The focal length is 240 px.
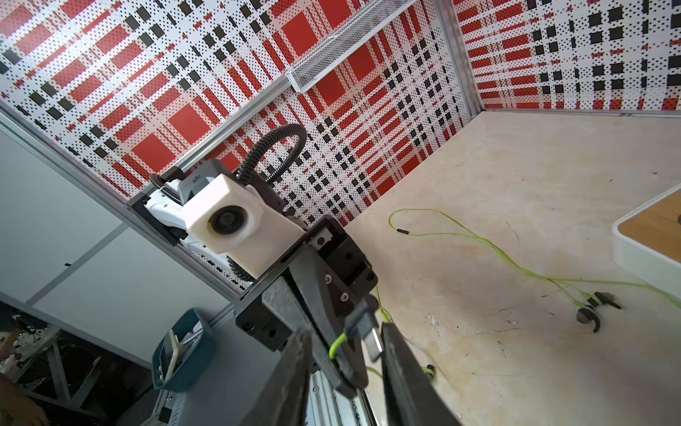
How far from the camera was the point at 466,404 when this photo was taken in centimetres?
31.7

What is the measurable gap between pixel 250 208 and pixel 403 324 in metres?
0.399

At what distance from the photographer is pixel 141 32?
1.707ft

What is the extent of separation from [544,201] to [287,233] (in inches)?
20.01

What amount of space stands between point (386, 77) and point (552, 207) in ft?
1.771

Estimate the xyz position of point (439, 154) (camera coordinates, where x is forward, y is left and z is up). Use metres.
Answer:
(0.767, -0.313, 0.164)

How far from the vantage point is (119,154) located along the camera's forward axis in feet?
1.908

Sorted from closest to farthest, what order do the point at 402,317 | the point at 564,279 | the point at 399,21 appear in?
the point at 564,279, the point at 402,317, the point at 399,21

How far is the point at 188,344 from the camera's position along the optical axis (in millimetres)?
728

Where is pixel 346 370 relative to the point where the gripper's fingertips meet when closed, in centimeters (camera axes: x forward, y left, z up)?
(2.3, -0.1, -2.4)

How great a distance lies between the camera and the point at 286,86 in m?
0.624

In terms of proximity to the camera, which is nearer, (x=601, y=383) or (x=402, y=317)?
(x=601, y=383)

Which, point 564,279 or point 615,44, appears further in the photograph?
point 615,44

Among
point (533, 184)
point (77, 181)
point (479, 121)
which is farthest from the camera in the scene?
point (479, 121)

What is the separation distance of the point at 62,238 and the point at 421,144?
3.576 ft

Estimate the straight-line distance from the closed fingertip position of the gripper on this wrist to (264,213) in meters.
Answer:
0.099

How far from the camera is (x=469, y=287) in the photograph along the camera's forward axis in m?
0.421

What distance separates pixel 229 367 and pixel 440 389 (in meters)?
0.542

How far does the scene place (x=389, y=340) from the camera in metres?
0.081

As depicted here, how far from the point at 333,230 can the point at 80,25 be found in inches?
27.98

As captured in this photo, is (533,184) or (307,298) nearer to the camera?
(307,298)

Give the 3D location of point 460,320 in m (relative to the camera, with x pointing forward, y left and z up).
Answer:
(0.392, -0.194, -0.171)

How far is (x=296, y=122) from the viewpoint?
0.693 metres

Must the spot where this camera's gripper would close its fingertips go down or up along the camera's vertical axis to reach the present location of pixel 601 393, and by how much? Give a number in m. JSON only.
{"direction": "down", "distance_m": 0.138}

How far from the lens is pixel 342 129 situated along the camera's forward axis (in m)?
0.747

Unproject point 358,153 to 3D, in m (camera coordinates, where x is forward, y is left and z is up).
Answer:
(0.793, -0.053, 0.175)

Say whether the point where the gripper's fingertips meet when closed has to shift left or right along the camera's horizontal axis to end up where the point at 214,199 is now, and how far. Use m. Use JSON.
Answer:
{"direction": "left", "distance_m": 0.069}
